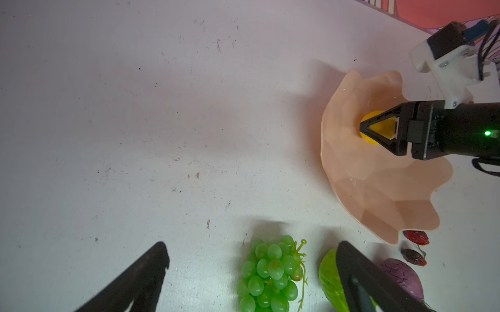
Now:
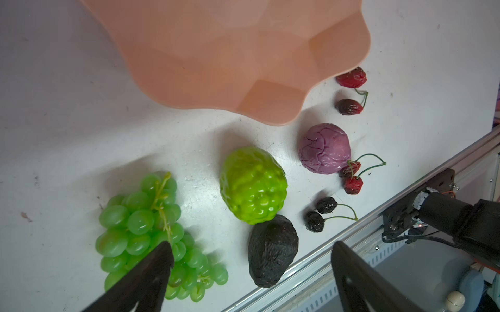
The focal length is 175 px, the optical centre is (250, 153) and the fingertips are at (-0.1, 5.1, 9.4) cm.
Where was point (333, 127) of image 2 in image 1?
[407, 266]
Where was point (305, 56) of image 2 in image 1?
[393, 209]
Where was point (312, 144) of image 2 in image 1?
[391, 271]
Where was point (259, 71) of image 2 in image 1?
[366, 204]
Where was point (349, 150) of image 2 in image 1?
[422, 292]
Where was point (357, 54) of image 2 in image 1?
[430, 224]
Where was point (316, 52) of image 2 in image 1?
[400, 210]
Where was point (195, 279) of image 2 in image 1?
out of view
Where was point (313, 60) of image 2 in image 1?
[399, 214]
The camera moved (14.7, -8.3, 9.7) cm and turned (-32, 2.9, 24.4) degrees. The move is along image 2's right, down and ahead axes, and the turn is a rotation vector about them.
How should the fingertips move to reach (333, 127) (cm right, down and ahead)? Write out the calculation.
In image 1: (407, 266)
Lens distortion: small
With the camera's turn undone = (407, 266) rotated by (32, -2.9, -24.4) degrees = (390, 95)
Parallax in x = 390 - 333 = 57 px
Pixels from centre = 390 - 250 = 140 px
Depth = (focal length * move right - pixels from centre * move ahead) / parallax = (175 * 14.7 - 140 * 9.7) / 57 = (2572.5 - 1358) / 57 = 1214.5 / 57 = 21.3 cm
Right of the camera ≈ 10.0 cm
Down from the camera ≈ -3.0 cm
From the fingertips = (right, down, depth) - fingertips = (10.0, -3.0, 21.3) - (-0.1, 5.1, 9.4) = (10.1, -8.1, 11.9) cm
Would the fingertips close on that exact spot? no
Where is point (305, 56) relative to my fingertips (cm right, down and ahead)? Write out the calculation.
In image 1: (393, 209)
Lens distortion: small
With the camera's turn undone = (393, 209) rotated by (32, -2.9, -24.4) degrees = (378, 46)
Parallax in x = 378 - 305 = 73 px
Pixels from centre = 378 - 250 = 128 px
Depth = (focal length * move right - pixels from centre * move ahead) / parallax = (175 * 14.7 - 128 * 9.7) / 73 = (2572.5 - 1241.6) / 73 = 1330.9 / 73 = 18.2 cm
Right of the camera ≈ 5.7 cm
Down from the camera ≈ -9.5 cm
From the fingertips = (right, down, depth) - fingertips = (5.7, -9.5, 18.2) - (-0.1, 5.1, 9.4) = (5.8, -14.6, 8.8) cm
Would the fingertips close on that exact spot? no
